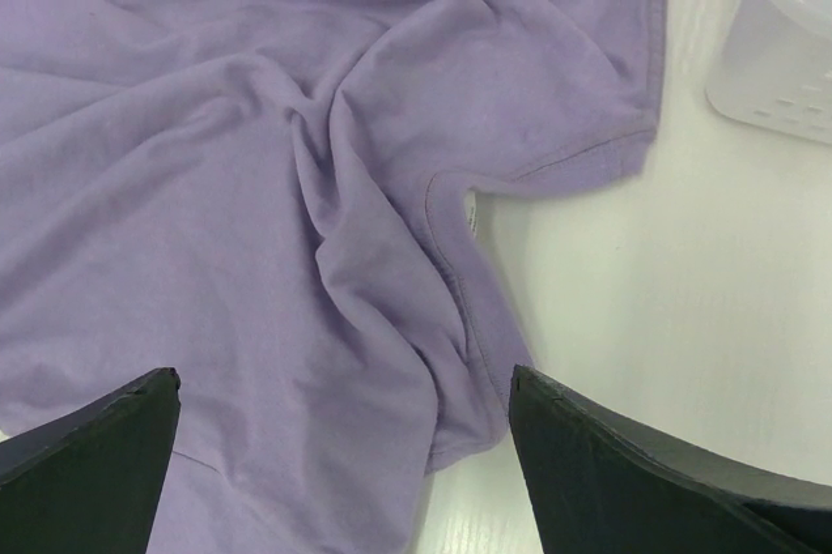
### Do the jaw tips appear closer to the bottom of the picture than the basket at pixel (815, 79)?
Yes.

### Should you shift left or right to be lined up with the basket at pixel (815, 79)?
The answer is right.

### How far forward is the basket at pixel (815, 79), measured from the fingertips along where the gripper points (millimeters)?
102mm forward.

